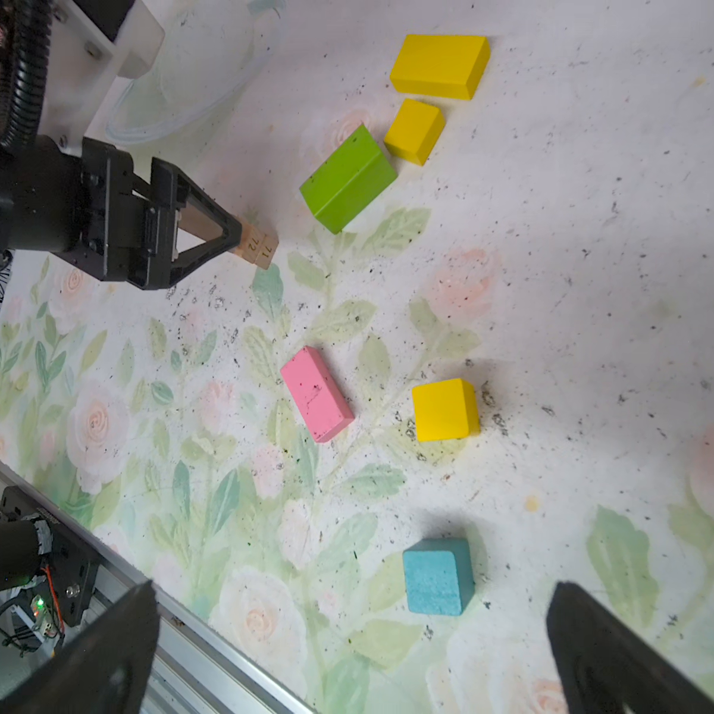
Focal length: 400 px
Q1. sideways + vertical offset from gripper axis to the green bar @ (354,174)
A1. To line the gripper up with the green bar @ (354,174) in its own frame, it should move 0.003 meters right and 0.081 meters up.

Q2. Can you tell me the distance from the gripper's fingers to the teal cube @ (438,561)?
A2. The fingertips are 0.131 meters from the teal cube @ (438,561).

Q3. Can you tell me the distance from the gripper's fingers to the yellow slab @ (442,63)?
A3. The fingertips are 0.303 meters from the yellow slab @ (442,63).

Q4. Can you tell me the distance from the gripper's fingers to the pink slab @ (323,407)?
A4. The fingertips are 0.184 meters from the pink slab @ (323,407).

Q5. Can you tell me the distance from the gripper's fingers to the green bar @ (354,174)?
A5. The fingertips are 0.249 meters from the green bar @ (354,174).

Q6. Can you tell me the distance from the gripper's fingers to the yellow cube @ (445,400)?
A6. The fingertips are 0.140 meters from the yellow cube @ (445,400).

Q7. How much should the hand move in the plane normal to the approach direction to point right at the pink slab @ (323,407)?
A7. Aligning the claw with the pink slab @ (323,407) in the end effector's frame takes 0.019 meters left and 0.053 meters down.

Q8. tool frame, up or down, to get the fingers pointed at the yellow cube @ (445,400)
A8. In the gripper's own frame, the vertical direction toward the yellow cube @ (445,400) is down.

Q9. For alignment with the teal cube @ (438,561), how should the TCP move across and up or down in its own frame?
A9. To center the teal cube @ (438,561) on the tool axis, the gripper moves 0.046 meters right and 0.088 meters down.

